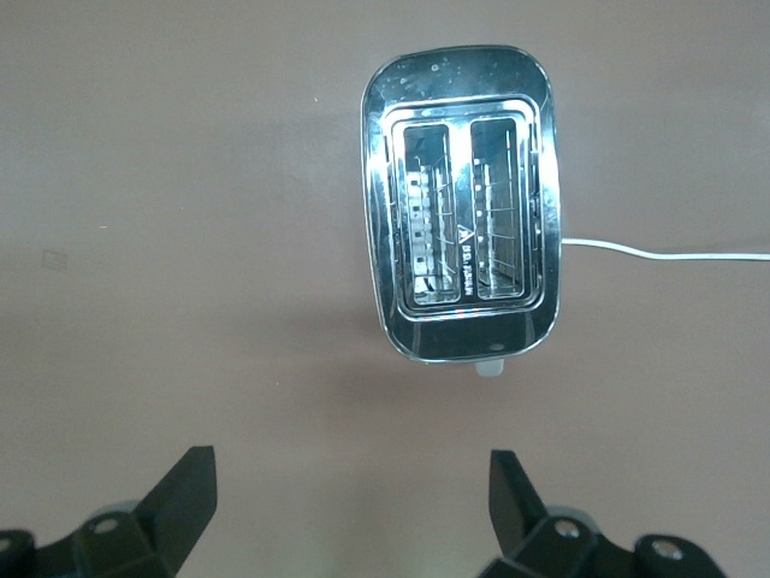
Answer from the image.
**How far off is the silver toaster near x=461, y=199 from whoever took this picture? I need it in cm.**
The silver toaster near x=461, y=199 is at a depth of 37.0 cm.

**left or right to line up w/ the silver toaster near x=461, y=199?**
Relative to the gripper, the silver toaster near x=461, y=199 is on the right.

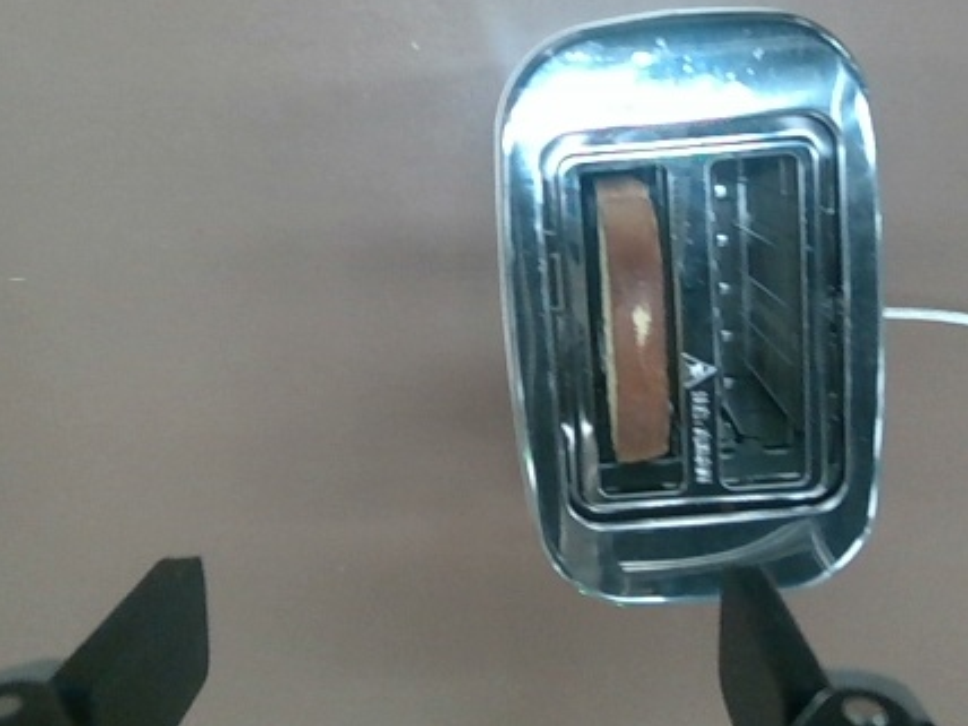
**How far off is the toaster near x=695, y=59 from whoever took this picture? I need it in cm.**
The toaster near x=695, y=59 is at a depth of 34.3 cm.

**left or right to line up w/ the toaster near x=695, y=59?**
Relative to the gripper, the toaster near x=695, y=59 is on the right.

